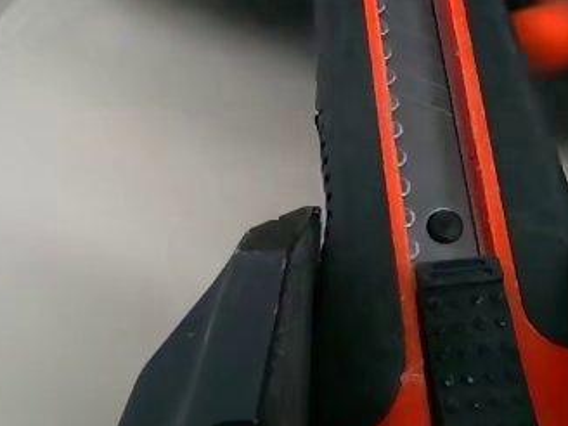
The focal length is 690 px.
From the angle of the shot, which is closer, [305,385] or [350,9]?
[305,385]

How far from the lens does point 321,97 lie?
0.11 m

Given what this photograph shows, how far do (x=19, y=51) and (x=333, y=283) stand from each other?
0.650 feet

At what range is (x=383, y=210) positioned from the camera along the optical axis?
9.4 centimetres

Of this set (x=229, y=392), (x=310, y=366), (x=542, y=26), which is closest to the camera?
(x=229, y=392)

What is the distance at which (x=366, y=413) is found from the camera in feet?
0.26

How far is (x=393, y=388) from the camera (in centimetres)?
7.9

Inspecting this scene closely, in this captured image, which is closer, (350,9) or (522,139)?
(522,139)

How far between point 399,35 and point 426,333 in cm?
5.5

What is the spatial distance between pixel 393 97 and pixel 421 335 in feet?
0.13

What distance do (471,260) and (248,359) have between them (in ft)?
0.11

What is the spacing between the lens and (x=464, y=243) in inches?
3.57

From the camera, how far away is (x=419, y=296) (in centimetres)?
8.4

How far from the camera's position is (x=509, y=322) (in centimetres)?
7.9

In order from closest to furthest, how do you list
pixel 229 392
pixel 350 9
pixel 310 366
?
pixel 229 392 < pixel 310 366 < pixel 350 9

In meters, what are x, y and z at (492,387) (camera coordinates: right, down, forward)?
(0.024, 0.020, 0.075)

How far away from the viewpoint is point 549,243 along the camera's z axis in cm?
8.6

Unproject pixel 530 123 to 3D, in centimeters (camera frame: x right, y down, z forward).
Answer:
(3.6, -1.3, 9.7)

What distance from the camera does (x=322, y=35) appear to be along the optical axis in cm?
11.7

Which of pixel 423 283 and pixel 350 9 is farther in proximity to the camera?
pixel 350 9

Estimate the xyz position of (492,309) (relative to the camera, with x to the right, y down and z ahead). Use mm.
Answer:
(25, 12, 81)
